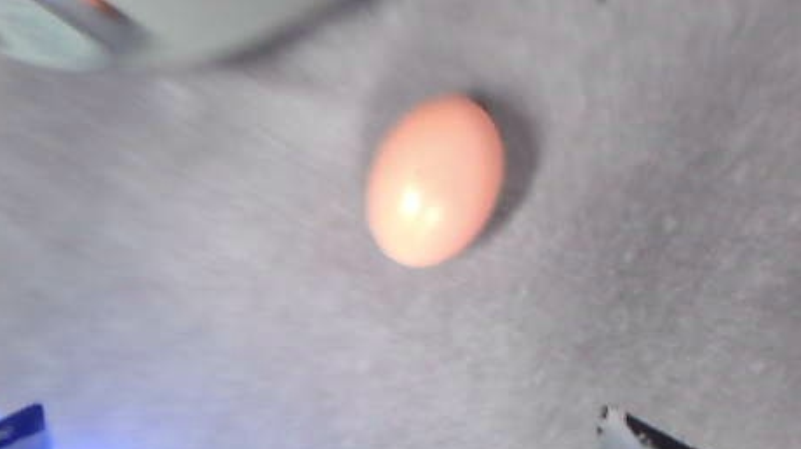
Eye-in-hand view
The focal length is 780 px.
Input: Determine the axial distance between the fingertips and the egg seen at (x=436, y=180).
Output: approximately 0.134 m
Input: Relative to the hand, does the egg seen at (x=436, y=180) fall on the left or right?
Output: right
